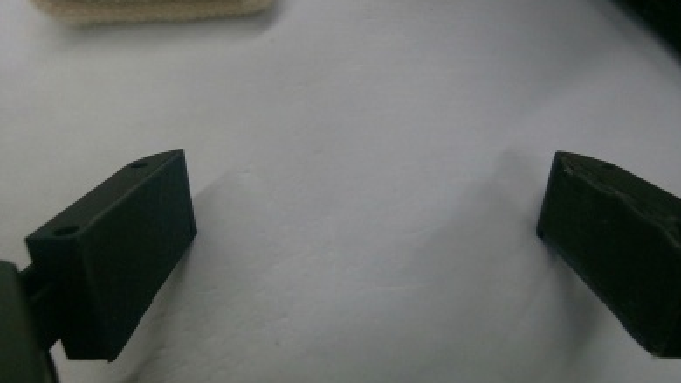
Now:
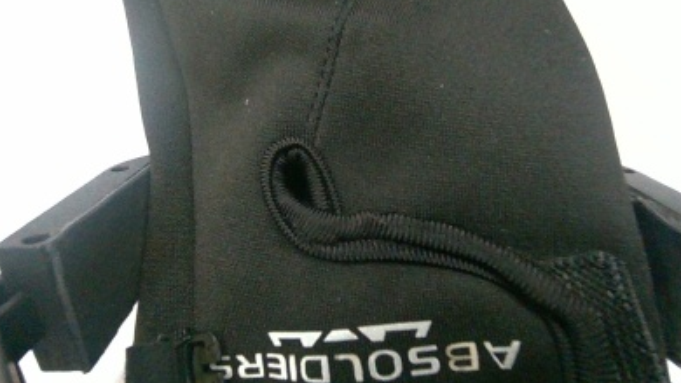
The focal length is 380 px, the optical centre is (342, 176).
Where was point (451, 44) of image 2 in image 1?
out of view
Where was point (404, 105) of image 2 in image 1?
out of view
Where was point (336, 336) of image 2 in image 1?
out of view
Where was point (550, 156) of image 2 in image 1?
out of view
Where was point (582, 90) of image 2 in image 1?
out of view
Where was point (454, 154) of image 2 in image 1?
out of view
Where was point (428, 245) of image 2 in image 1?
out of view
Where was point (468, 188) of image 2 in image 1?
out of view
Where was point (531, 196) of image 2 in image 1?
out of view
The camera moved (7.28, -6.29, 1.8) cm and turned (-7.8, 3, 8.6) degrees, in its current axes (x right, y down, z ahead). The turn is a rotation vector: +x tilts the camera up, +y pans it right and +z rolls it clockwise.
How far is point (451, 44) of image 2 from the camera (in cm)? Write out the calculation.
Match in image 1: out of view, so can't triangulate
Estimated depth ≈ 6.5 cm
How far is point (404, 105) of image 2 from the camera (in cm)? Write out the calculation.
Match in image 1: out of view, so can't triangulate
Estimated depth ≈ 6.2 cm
